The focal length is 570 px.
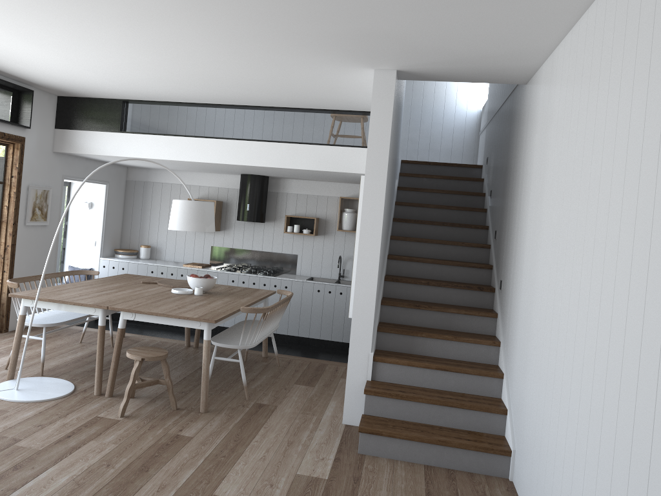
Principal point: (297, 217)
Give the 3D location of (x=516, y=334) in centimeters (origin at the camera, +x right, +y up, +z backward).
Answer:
(157, -84, -409)

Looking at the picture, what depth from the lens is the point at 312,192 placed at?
330 inches

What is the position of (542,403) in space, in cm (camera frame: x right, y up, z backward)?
(138, -104, -320)

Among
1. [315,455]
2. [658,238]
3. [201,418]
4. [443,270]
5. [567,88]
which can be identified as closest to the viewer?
[658,238]

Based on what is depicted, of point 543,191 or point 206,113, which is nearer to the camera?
point 543,191

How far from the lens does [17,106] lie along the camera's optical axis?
6577 mm

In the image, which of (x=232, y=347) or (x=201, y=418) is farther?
(x=232, y=347)

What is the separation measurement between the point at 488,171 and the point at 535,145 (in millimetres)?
2591

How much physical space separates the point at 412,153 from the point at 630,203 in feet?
19.7

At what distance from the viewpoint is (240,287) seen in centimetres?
650

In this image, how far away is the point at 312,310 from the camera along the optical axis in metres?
7.77

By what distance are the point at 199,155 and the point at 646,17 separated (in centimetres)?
517

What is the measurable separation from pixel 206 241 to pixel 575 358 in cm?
659

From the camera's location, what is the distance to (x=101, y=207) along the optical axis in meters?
8.42

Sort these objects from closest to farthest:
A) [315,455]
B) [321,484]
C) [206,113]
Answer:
1. [321,484]
2. [315,455]
3. [206,113]

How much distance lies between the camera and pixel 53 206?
7.20 metres

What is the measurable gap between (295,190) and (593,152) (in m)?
5.92

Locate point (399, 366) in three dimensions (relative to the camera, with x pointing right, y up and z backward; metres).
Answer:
(0.81, -1.18, -4.51)

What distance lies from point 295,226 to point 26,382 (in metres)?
4.21

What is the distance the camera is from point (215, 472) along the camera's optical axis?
354 centimetres

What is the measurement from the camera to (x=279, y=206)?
8.46 metres

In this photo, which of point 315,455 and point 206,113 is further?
point 206,113

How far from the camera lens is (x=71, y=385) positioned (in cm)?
487
